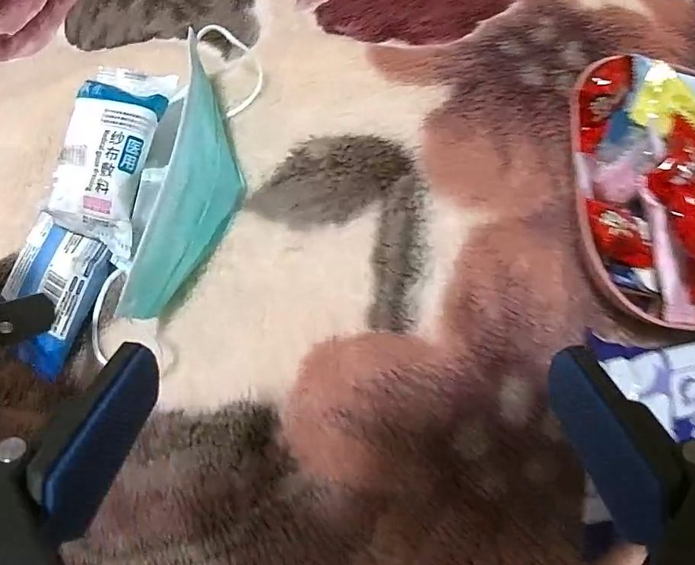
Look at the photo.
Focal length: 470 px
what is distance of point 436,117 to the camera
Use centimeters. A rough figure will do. 21 centimeters.
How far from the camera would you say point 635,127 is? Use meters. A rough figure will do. 0.18 meters.
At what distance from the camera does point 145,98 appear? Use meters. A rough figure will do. 0.22 meters.
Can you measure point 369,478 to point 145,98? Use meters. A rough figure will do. 0.21 meters.
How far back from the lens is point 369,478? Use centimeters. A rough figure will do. 17 centimeters.
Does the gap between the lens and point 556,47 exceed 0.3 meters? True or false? False.
